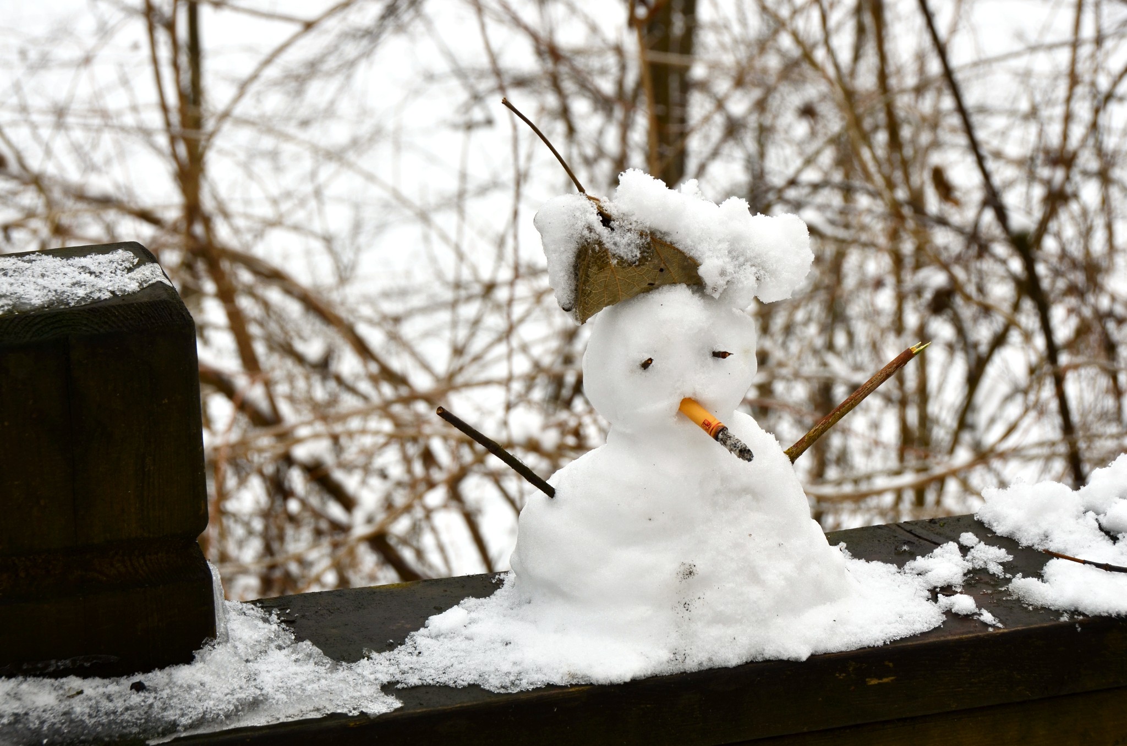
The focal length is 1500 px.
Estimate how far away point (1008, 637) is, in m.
0.58
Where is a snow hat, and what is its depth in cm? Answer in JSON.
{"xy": [666, 246], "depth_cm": 56.7}
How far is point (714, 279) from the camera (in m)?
0.57
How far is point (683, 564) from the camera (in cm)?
56.7
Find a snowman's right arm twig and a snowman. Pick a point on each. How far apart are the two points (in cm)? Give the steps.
Snowman's right arm twig: at (853, 400), depth ≈ 59.8 cm
Snowman: at (662, 478), depth ≈ 57.5 cm
Gap in the image plane ≈ 8.3 cm
Depth gap = 59.8 - 57.5 = 2.3 cm
Total distance = √(gap in the image plane² + depth gap²) = √(8.3² + 2.3²) = 8.6 cm
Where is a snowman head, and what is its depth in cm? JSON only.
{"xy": [668, 357], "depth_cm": 57.0}
